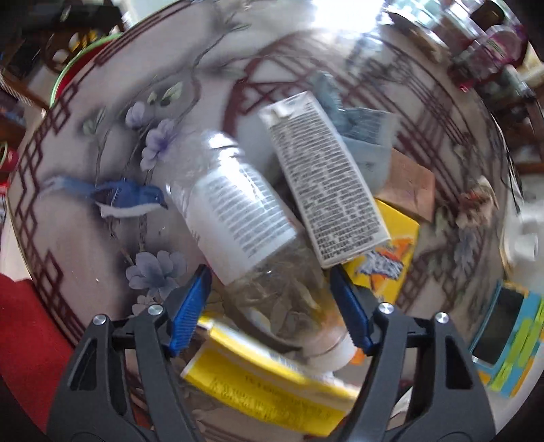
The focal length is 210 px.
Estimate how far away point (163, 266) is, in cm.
15.3
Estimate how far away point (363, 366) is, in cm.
16.0
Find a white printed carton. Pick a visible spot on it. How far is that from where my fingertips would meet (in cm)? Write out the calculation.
Where the fingertips would meet: pixel (272, 270), depth ≈ 12.9 cm
White printed carton: pixel (326, 177), depth ≈ 10.5 cm
Ahead = object depth − fingertip depth = 10.5 − 12.9 = -2.4 cm
Right of the fingertips ≈ 2.8 cm
Down from the fingertips ≈ -5.5 cm
Distance = √(ahead² + right² + down²) = √((-2.4)² + 2.8² + (-5.5)²) = 6.6 cm
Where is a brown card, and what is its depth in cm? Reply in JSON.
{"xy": [408, 184], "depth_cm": 15.9}
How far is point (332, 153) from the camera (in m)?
0.106
